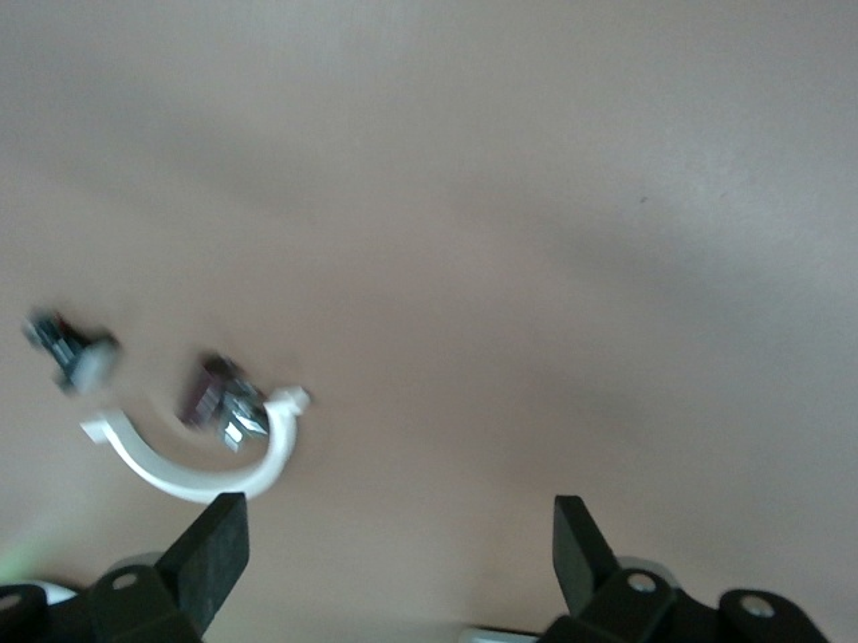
Q: Is the white C-shaped clip found on the right side of the jaws from the camera's view?
1: Yes
2: No
A: 2
Q: Checking: how far is the white C-shaped clip from my camera right now?
1: 105 mm
2: 451 mm
3: 218 mm
4: 51 mm
A: 2
